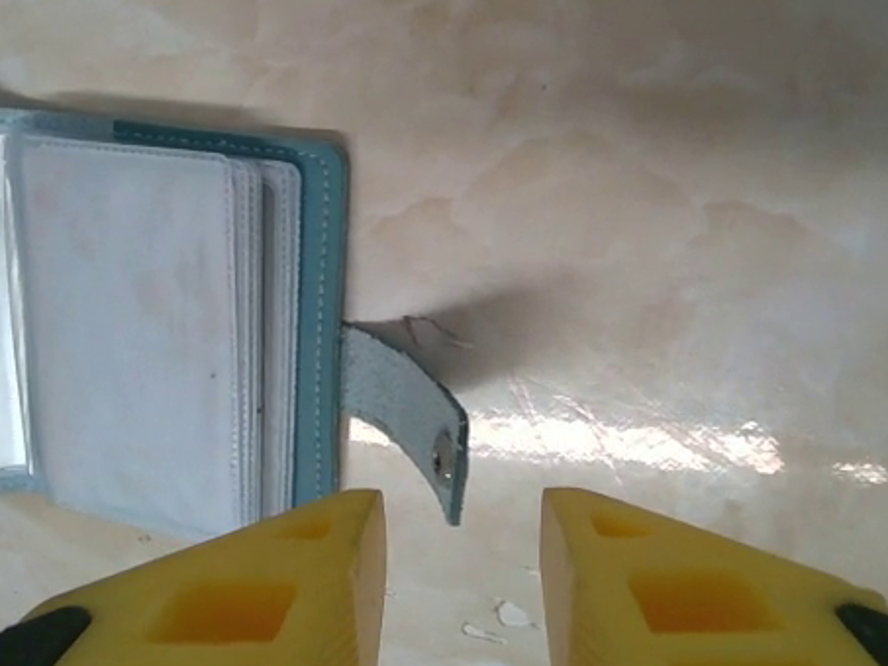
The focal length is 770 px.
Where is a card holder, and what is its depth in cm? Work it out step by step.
Location: (134, 279)
Endpoints: (138, 523), (156, 126)
Span in pixels = sqrt((156 - 138)^2 + (523 - 126)^2) = 397 px
True span: about 9.8 cm
Distance = focal length * true span / span in pixels = 770 * 9.8 / 397 = 19.0 cm
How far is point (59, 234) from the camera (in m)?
0.176
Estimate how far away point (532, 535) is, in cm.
17.7
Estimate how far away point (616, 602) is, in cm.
6.4
